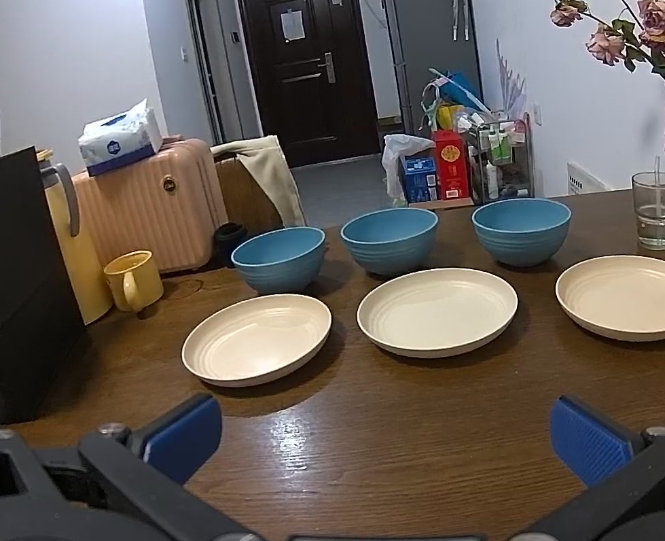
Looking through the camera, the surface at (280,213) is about 46 inches away.
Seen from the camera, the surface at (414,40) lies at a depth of 122 inches.
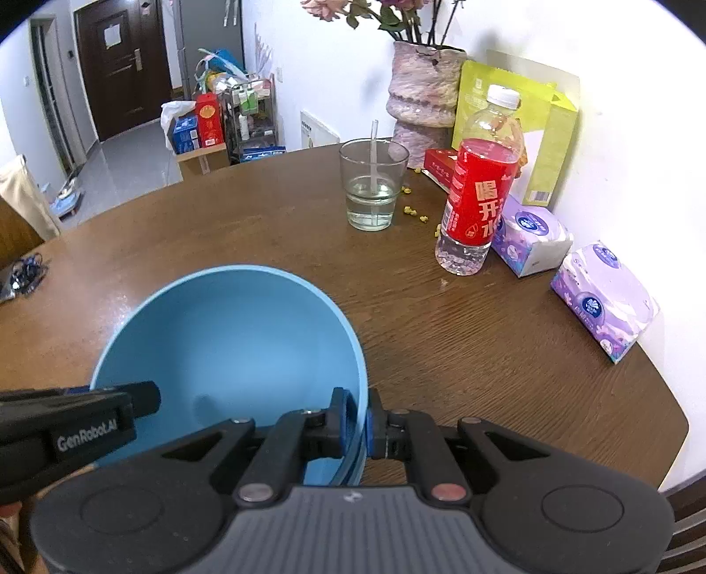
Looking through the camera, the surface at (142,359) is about 6 inches away.
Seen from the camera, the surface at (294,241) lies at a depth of 16 inches.
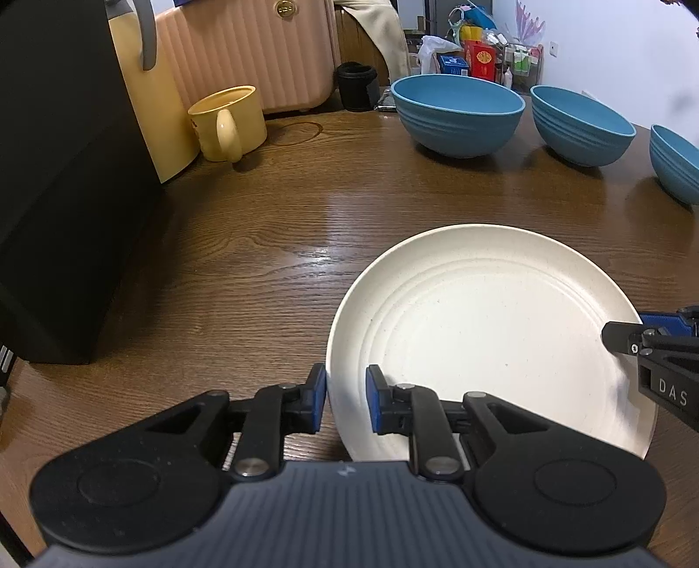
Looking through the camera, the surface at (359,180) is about 12 inches away.
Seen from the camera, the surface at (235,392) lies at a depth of 7 inches.
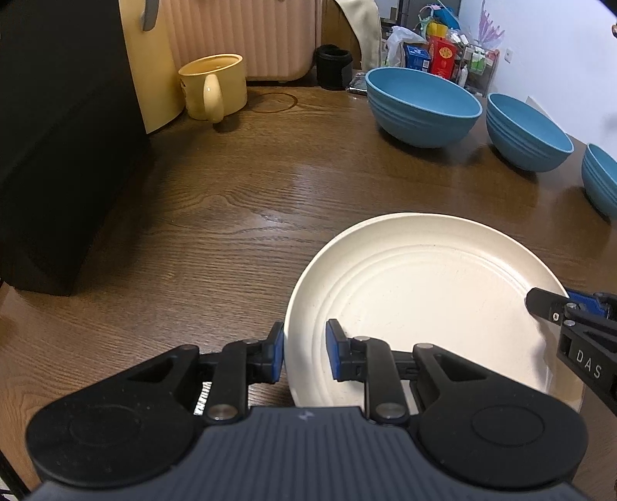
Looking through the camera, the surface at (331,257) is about 7 inches away.
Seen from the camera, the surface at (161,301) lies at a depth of 8 inches.
